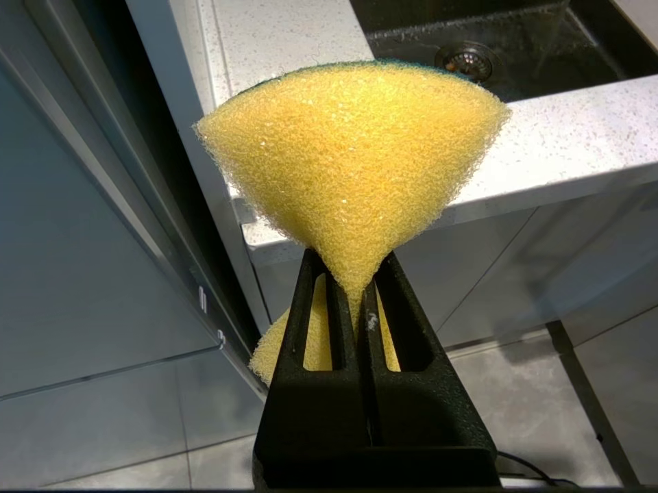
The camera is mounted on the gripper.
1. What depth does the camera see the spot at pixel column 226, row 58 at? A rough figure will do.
19 inches
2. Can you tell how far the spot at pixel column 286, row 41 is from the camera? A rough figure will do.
19 inches
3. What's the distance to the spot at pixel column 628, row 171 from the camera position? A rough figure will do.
17 inches
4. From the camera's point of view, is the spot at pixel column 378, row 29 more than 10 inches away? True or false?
true
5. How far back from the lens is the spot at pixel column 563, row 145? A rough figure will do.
17 inches
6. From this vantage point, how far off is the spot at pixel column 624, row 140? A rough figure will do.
17 inches
